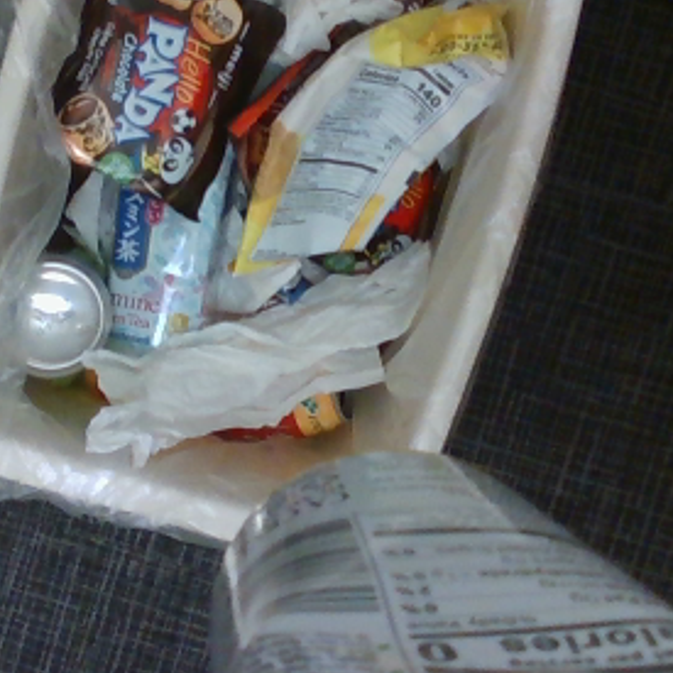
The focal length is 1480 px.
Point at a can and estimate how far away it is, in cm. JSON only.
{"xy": [62, 312], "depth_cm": 66.7}
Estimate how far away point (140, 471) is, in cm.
63.3
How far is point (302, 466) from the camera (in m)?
0.70
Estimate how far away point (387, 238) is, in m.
0.73
